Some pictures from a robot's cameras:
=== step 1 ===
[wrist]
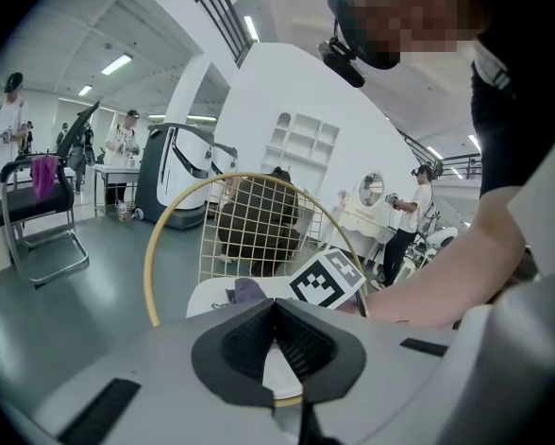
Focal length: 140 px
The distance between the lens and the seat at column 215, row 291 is 29 cm.
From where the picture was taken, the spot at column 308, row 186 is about 219 cm away.
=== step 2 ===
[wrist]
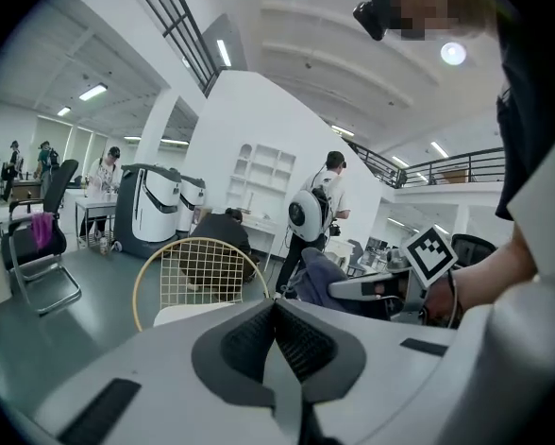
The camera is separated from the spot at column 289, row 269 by 150 cm.
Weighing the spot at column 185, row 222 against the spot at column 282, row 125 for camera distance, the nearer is the spot at column 185, row 222.
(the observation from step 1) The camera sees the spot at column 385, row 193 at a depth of 211 cm.
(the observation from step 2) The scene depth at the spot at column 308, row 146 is 236 cm.
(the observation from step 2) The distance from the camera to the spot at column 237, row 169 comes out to 230 cm.
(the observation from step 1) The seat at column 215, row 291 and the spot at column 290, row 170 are 213 cm apart.
